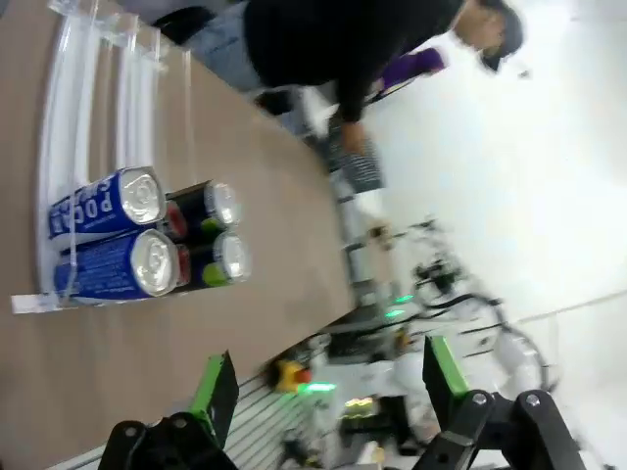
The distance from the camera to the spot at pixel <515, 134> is 140.6 inches.
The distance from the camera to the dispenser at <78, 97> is 12.9 inches.
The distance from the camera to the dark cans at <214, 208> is 13.4 inches.
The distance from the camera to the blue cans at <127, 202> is 9.3 inches.
